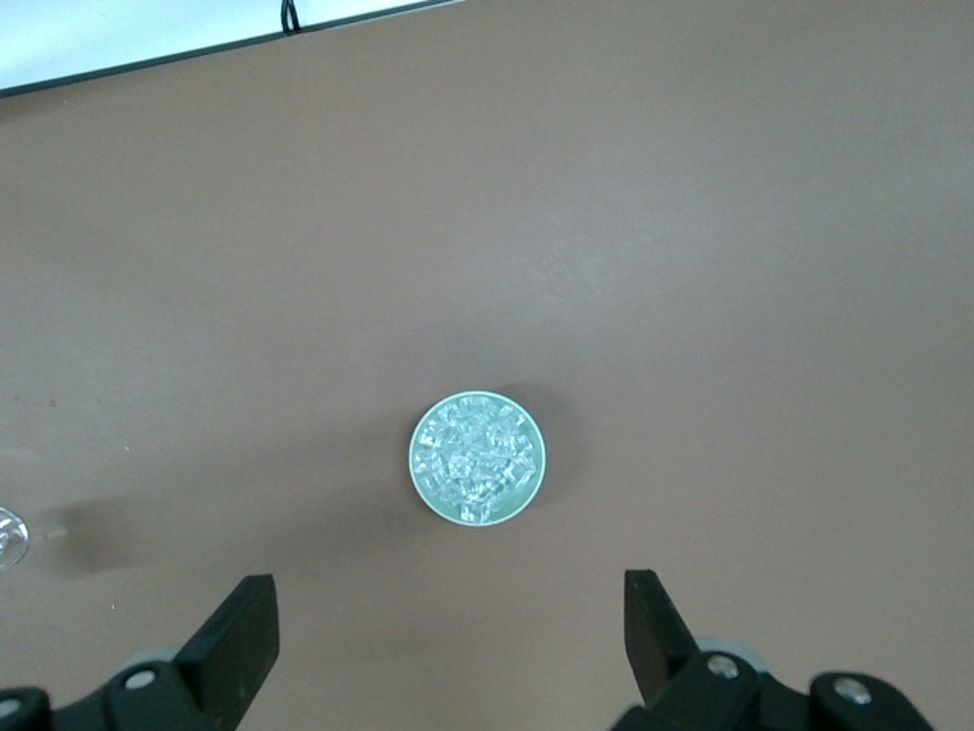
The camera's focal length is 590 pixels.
(1) Going 0.8m along the direction the fingers point: short of the bowl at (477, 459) still? Yes or no?
Solution: no
(2) Which way, and how far, should the hand shift sideways to be centered on the bowl?
Solution: 0.001m to the right
